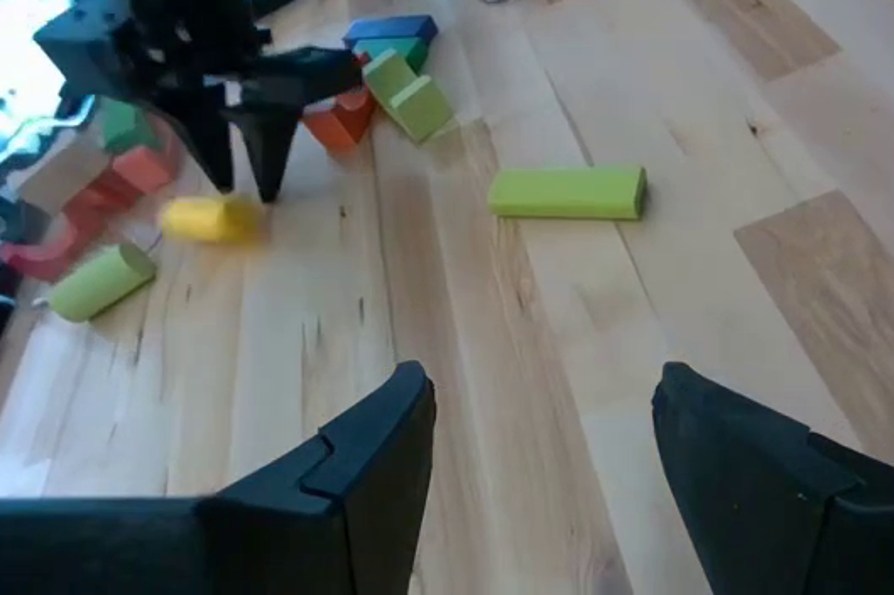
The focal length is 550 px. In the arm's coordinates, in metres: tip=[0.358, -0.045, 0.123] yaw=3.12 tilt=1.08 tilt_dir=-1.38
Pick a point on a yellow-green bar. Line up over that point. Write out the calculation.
Yellow-green bar: at (597, 191)
Where the gripper would land: (643, 537)
Gap right in the picture ≈ 0.010 m, after correcting for the viewing angle (in raw pixels, the point is left of the landing spot)
Gap up in the picture ≈ 0.144 m
Picture right, in the arm's axes = (cos(yaw), sin(yaw)) = (cos(3.12), sin(3.12)) = (-1.000, 0.022)
Picture up, in the arm's axes = (-sin(yaw), cos(yaw)) = (-0.022, -1.000)
Move = gap right × picture right + gap up × picture up = 0.010 × (-1.000, 0.022) + 0.144 × (-0.022, -1.000) = (-0.013, -0.144) m
Target = tip + move = (0.358, -0.045) + (-0.013, -0.144) = (0.345, -0.189) m
Distance to move = √((-0.013)² + (-0.144)²) = 0.145 m
Already lined up (within 0.02 m)? 0.145 ≥ 0.02, so no
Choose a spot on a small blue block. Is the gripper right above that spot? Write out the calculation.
Small blue block: at (416, 26)
Where the gripper would land: (643, 537)
Gap right in the picture ≈ -0.088 m
Gap up in the picture ≈ 0.338 m
Picture right, in the arm's axes = (cos(yaw), sin(yaw)) = (cos(3.12), sin(3.12)) = (-1.000, 0.022)
Picture up, in the arm's axes = (-sin(yaw), cos(yaw)) = (-0.022, -1.000)
Move = gap right × picture right + gap up × picture up = -0.088 × (-1.000, 0.022) + 0.338 × (-0.022, -1.000) = (0.081, -0.340) m
Target = tip + move = (0.358, -0.045) + (0.081, -0.340) = (0.439, -0.385) m
Distance to move = √(0.081² + (-0.340)²) = 0.350 m
Lined up (within 0.02 m)? 0.350 ≥ 0.02, so no
